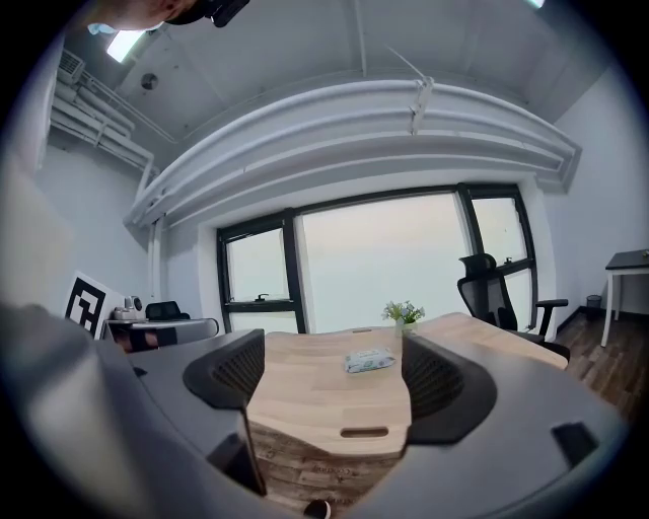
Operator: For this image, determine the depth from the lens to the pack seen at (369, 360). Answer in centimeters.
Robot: About 52.1 cm.
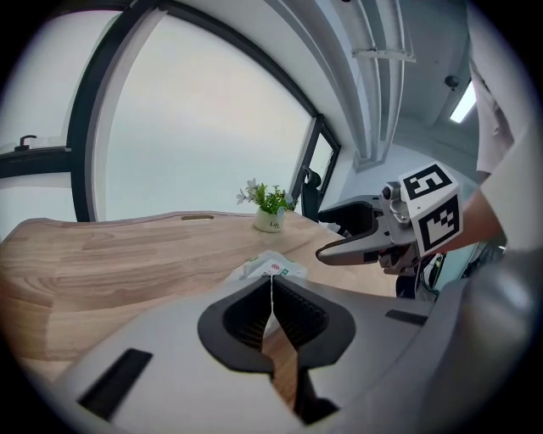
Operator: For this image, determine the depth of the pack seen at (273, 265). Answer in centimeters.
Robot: About 26.0 cm.
